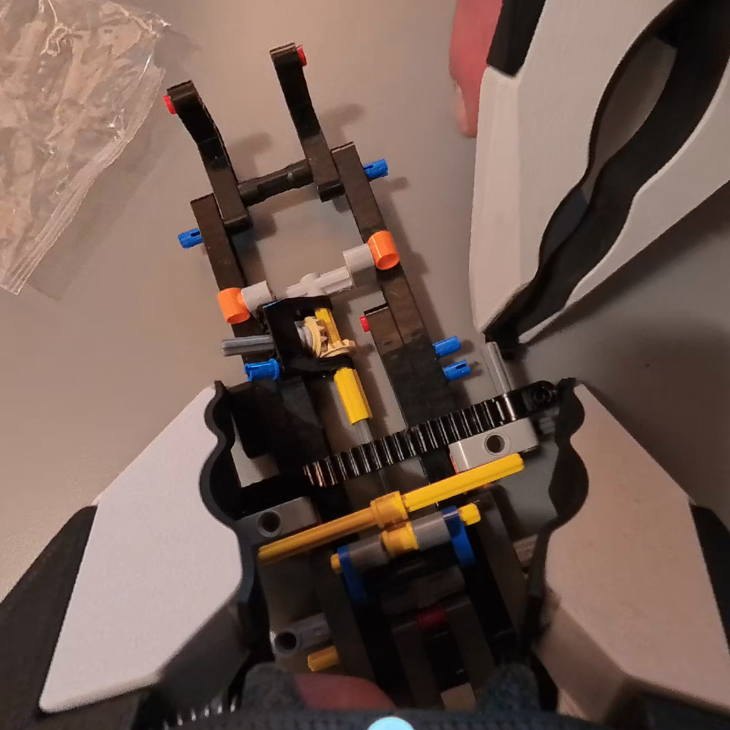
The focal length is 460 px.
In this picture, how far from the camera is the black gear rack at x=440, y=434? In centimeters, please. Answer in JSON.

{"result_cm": 12.9}

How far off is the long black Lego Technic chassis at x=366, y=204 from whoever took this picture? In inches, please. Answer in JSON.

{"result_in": 6.2}

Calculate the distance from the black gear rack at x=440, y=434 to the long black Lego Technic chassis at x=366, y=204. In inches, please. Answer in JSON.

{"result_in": 3.1}

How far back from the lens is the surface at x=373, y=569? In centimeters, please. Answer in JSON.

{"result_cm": 12.1}

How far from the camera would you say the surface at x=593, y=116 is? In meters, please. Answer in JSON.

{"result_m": 0.101}

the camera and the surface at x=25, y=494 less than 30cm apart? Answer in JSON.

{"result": true}

